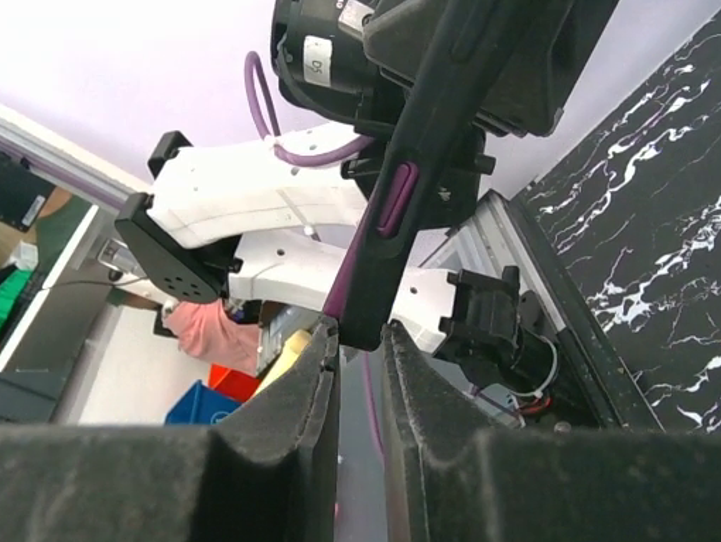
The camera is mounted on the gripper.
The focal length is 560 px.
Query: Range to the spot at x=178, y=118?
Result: 67.6 cm
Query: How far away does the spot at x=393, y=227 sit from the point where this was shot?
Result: 11.4 cm
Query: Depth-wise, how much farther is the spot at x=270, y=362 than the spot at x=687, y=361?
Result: 62.5 cm
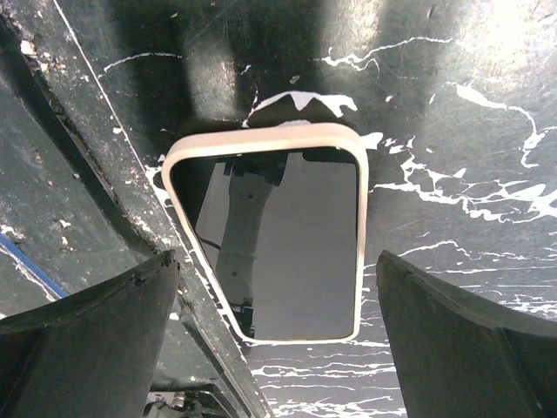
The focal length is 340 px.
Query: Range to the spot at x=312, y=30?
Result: 9.9 cm
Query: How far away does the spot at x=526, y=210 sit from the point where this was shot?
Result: 14.5 cm
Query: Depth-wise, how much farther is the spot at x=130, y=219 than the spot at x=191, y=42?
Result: 6.4 cm
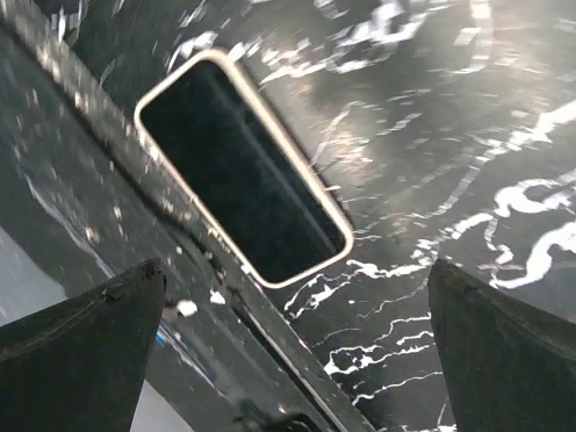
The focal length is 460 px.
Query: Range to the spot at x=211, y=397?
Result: 39.4 cm
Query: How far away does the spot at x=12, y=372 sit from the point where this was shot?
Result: 7.2 cm
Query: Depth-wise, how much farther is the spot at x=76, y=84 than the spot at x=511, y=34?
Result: 6.9 cm
